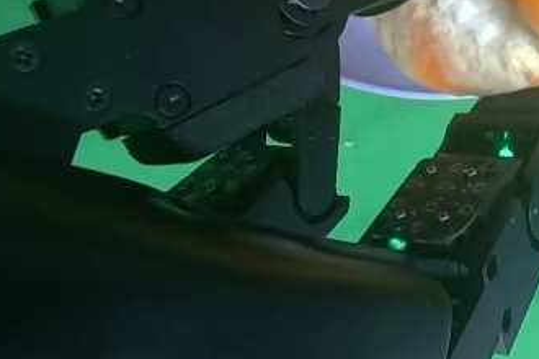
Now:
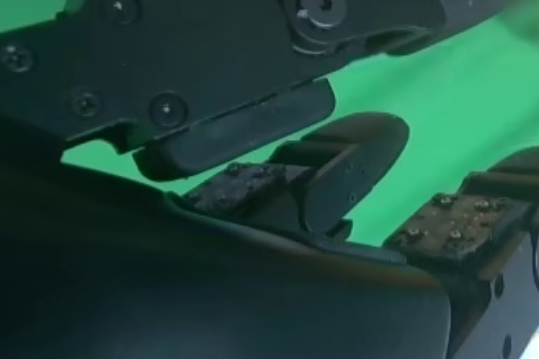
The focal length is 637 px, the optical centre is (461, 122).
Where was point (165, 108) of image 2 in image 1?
on the gripper
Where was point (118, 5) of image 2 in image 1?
on the gripper
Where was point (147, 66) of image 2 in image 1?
on the gripper
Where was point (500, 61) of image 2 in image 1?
out of view
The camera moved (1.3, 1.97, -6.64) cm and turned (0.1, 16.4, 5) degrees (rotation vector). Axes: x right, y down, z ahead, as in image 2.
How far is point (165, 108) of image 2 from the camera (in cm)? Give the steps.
Match in image 1: it moves with the camera, so can't triangulate
Depth: about 7.3 cm
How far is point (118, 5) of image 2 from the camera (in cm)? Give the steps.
Match in image 1: it moves with the camera, so can't triangulate
Depth: about 6.8 cm
